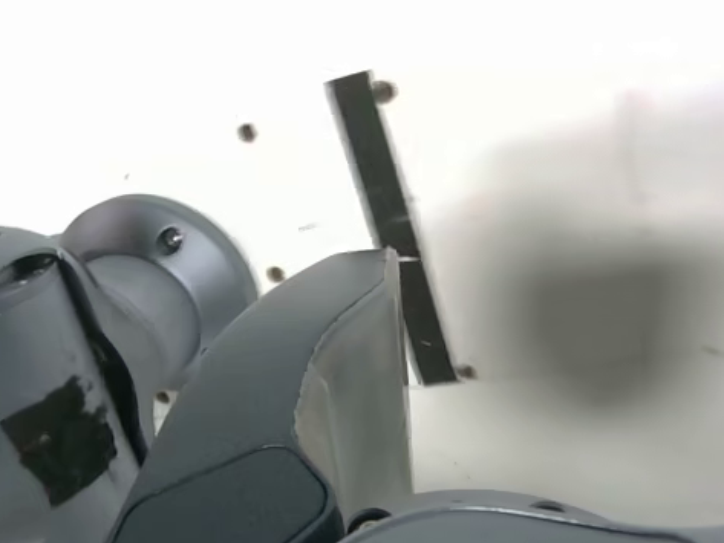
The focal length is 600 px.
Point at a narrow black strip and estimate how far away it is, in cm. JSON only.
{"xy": [351, 92], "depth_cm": 24.3}
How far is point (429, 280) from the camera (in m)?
0.275
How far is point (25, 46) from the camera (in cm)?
26.0
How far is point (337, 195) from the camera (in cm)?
26.4
